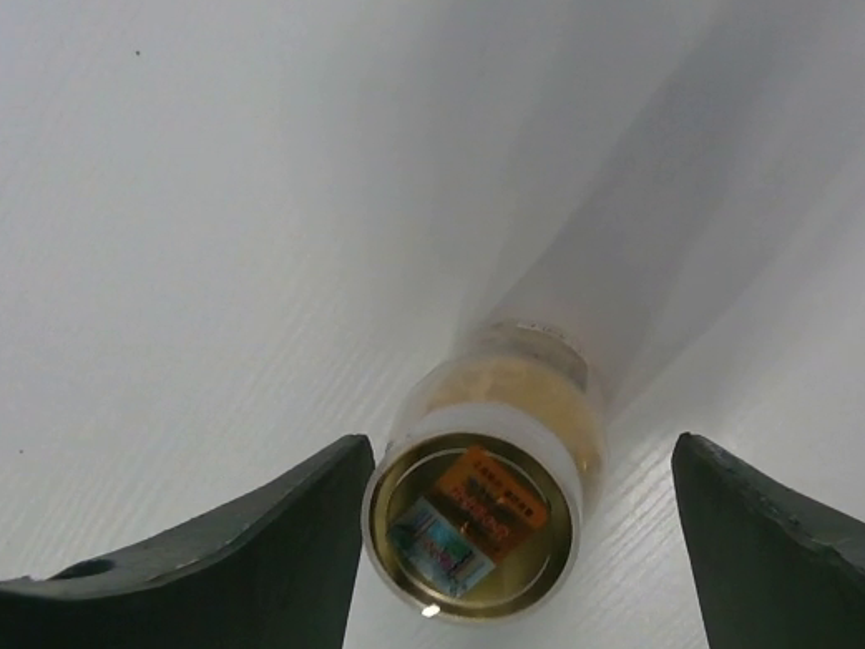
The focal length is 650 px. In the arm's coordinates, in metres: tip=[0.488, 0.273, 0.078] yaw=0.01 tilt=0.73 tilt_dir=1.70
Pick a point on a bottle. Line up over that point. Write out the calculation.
Bottle: pixel (483, 487)
Where the gripper would land: (522, 447)
Offset right in the picture ≈ -0.003 m
Offset up in the picture ≈ 0.003 m
Picture right, in the arm's axes = (cos(yaw), sin(yaw)) = (cos(0.01), sin(0.01)) = (1.000, 0.010)
Picture up, in the arm's axes = (-sin(yaw), cos(yaw)) = (-0.010, 1.000)
Move = offset right × picture right + offset up × picture up = -0.003 × (1.000, 0.010) + 0.003 × (-0.010, 1.000) = (-0.003, 0.003) m
Goal = tip + move = (0.488, 0.273) + (-0.003, 0.003) = (0.485, 0.276) m
Distance to move = √((-0.003)² + 0.003²) = 0.004 m
Lined up before moving (within 0.02 m)? 0.004 < 0.02, so yes
